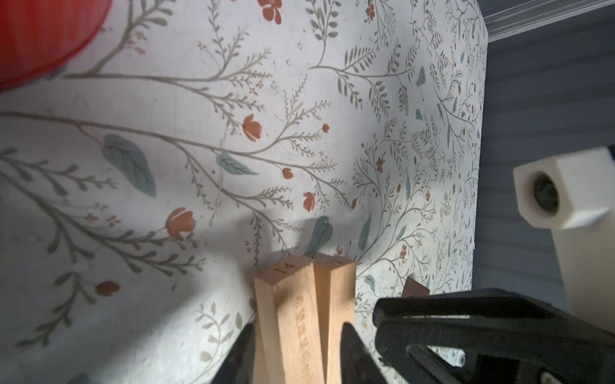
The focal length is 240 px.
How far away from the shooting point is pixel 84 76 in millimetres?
75

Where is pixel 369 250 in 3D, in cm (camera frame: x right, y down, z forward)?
(5.3, 4.8, 21.5)

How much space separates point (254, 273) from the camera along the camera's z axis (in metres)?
0.125

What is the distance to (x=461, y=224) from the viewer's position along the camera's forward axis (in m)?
0.469

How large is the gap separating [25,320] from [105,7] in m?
0.092

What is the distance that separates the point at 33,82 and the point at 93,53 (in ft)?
0.060

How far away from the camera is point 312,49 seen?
151 millimetres

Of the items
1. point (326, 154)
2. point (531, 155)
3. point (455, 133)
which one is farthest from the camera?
point (531, 155)

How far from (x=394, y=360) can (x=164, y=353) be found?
10.4cm

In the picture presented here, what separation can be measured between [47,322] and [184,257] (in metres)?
0.042

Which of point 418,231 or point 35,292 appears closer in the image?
point 35,292

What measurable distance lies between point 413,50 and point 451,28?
0.490ft

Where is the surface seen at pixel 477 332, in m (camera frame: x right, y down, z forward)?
(0.074, 0.058, 0.109)

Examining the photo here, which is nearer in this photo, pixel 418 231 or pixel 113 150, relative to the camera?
pixel 113 150

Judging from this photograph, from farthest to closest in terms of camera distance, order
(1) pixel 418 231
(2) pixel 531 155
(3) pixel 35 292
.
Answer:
(2) pixel 531 155 > (1) pixel 418 231 > (3) pixel 35 292

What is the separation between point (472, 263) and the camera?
0.575 m

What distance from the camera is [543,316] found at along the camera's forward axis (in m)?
0.127

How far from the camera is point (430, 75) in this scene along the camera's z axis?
30.8 cm

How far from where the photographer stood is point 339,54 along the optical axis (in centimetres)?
17.1

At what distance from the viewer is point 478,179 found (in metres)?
0.605

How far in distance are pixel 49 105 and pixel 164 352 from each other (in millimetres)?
90

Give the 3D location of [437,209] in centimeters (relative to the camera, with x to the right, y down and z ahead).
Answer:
(18.4, 2.4, 35.6)

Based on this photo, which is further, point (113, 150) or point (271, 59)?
point (271, 59)
